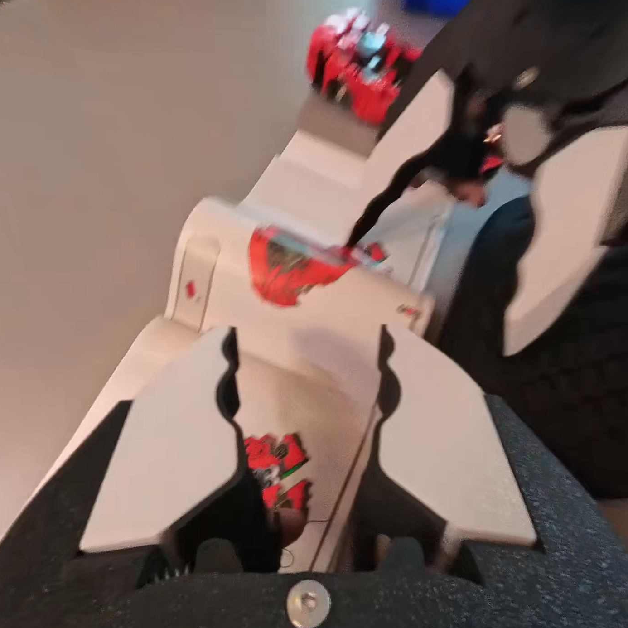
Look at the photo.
the partly built red lego car at (355, 66) vs the raised page at (298, 292) nearer ... raised page
the partly built red lego car at (355, 66) to the spot at pixel (335, 175) dist (inches) ... 3.5
camera range to the spot at pixel (593, 46) (inches) ... 5.6
farther item, the spot at pixel (209, 466) vs the spot at pixel (55, 296) ... spot at pixel (55, 296)
camera depth of the spot at pixel (335, 175) (inches) ... 10.7
